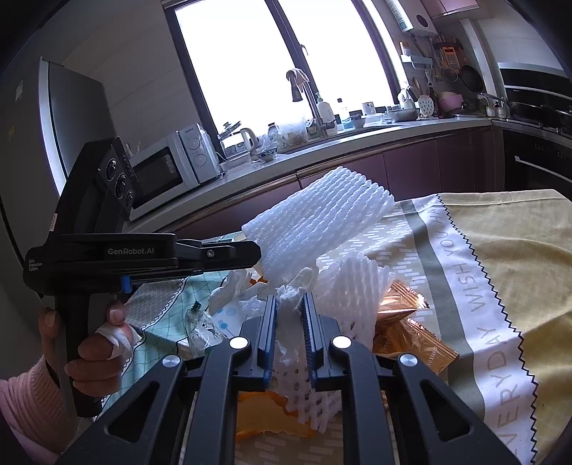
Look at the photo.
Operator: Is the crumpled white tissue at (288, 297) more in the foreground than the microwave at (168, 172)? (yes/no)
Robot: Yes
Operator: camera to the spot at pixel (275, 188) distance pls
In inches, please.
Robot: 26.7 inches
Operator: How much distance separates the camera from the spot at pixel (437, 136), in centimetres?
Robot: 72.2 centimetres
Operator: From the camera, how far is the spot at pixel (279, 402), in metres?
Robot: 0.113 metres
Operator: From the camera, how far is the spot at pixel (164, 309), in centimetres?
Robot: 30.3 centimetres
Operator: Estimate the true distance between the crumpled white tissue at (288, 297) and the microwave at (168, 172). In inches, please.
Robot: 33.1 inches
